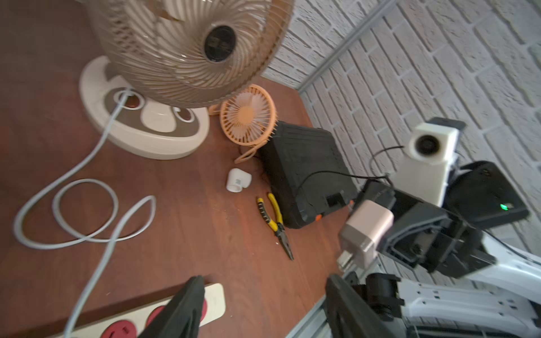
[request] will need to grip the small white block, how wide is it
Report lengths in cm. No need to be exact. Leave out the unit.
[reply] 5
[request] Please compare the small white block and the beige desk fan and say which is nearer to the camera.
[reply] beige desk fan
